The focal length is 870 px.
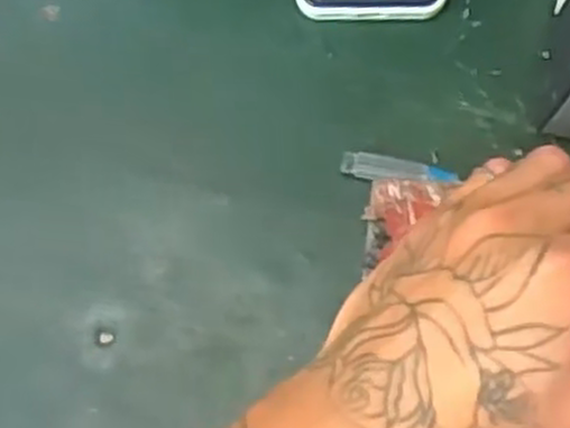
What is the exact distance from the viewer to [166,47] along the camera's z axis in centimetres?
41.2

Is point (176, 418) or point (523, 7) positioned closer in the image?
point (176, 418)

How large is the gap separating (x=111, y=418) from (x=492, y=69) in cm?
23.8

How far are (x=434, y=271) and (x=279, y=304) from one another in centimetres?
11.2

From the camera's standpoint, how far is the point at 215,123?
407mm

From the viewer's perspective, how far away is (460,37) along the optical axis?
419mm

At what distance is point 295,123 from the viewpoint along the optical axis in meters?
0.41

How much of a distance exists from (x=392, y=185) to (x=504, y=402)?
0.11 metres

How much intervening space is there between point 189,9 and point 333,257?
13.9 centimetres

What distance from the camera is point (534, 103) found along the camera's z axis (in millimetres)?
409

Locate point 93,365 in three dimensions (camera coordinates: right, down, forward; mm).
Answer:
(-84, 66, 384)

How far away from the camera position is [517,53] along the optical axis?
16.39 inches

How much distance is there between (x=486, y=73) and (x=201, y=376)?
0.20 meters

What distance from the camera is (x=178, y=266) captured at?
0.39m

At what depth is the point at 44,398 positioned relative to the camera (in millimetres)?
384

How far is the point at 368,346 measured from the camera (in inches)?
11.65

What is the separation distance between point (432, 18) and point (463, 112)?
0.164 feet

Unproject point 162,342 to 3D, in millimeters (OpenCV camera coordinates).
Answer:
(-54, 56, 384)

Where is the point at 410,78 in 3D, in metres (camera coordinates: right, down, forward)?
(0.060, -0.066, 0.414)
